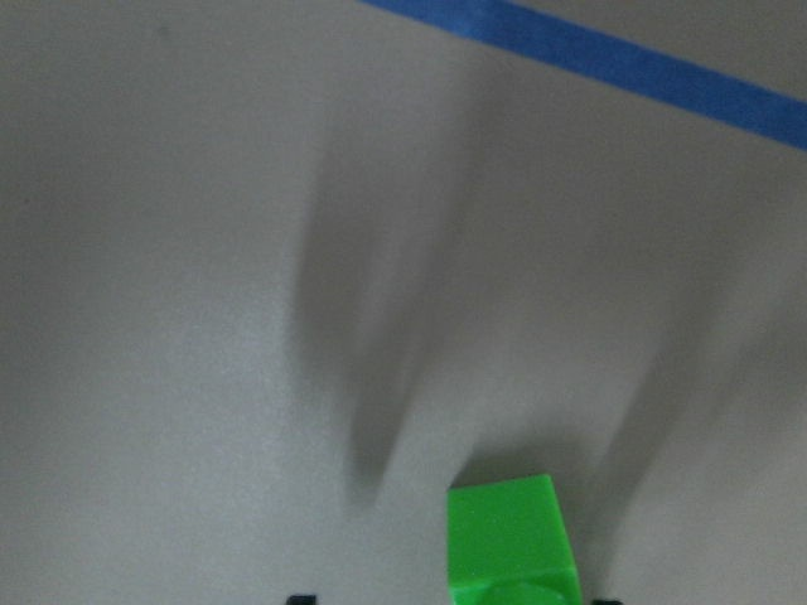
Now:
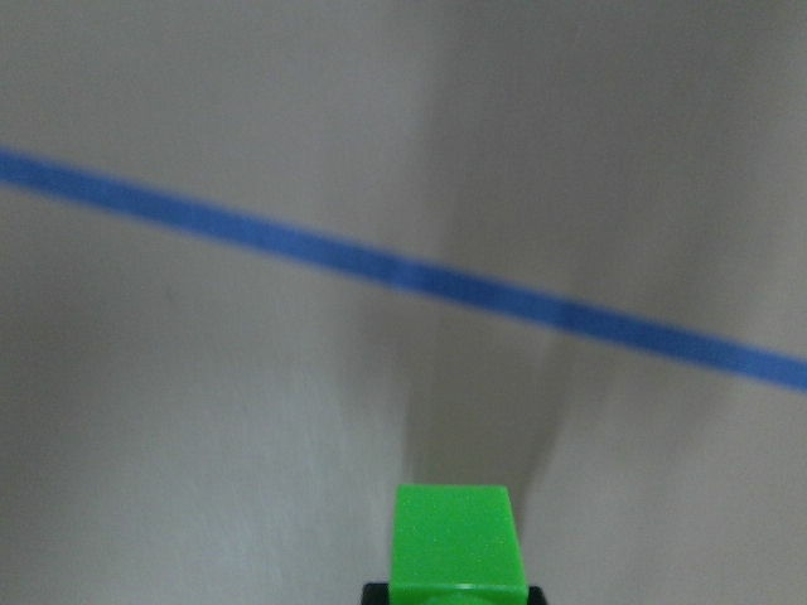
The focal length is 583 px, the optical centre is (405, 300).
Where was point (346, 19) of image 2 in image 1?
out of view
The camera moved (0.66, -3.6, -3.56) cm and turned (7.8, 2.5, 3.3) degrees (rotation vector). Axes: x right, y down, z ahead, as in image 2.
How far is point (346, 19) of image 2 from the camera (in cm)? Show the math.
Match in image 1: out of view, so can't triangulate
Depth ≈ 17.8 cm
